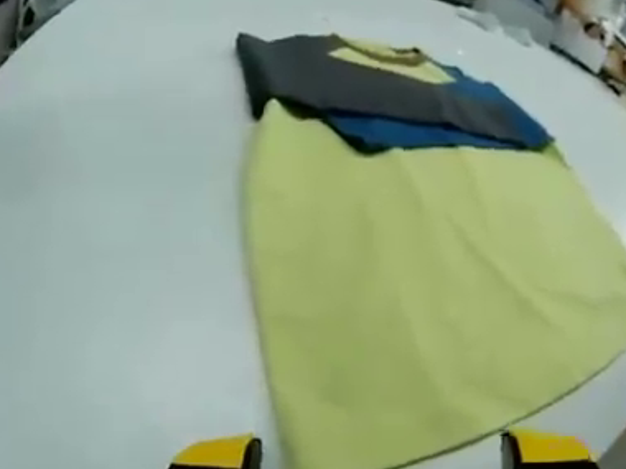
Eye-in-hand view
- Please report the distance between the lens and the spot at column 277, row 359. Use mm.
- ~141 mm
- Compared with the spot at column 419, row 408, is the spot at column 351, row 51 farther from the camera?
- yes
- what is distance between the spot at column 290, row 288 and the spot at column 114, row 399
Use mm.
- ~97 mm
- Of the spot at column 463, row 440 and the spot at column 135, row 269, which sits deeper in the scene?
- the spot at column 135, row 269
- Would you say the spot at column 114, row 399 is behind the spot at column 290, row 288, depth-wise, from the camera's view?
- no
